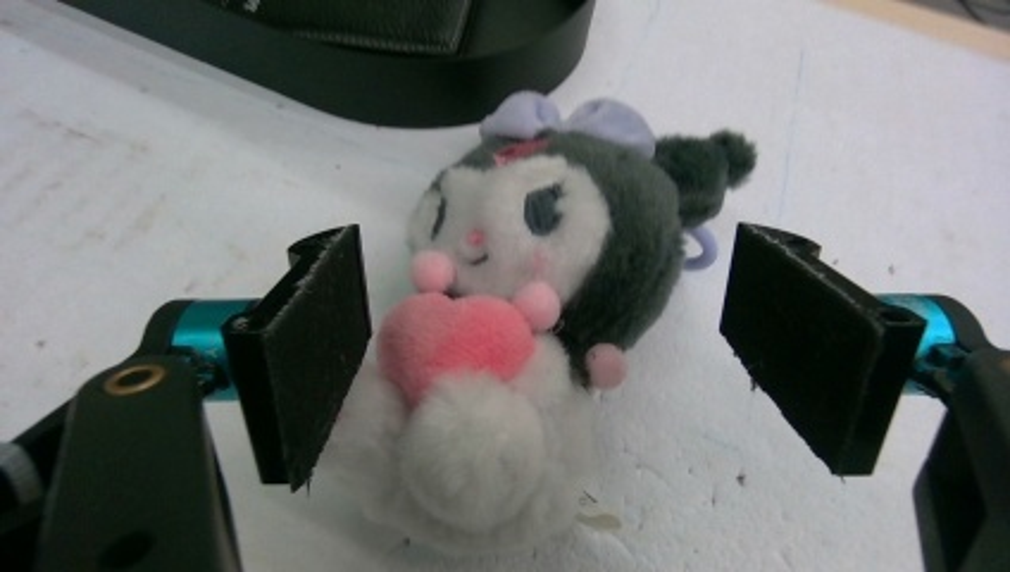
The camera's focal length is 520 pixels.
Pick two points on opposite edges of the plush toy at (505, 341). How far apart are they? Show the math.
Actual size ≈ 11.6 cm
Endpoints: (404, 532), (630, 107)
Size in the image = sqrt((630 - 404)^2 + (532 - 107)^2) = 481 px
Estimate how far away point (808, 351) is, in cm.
8.4
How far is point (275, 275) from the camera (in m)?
0.154
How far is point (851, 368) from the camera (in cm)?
7.5
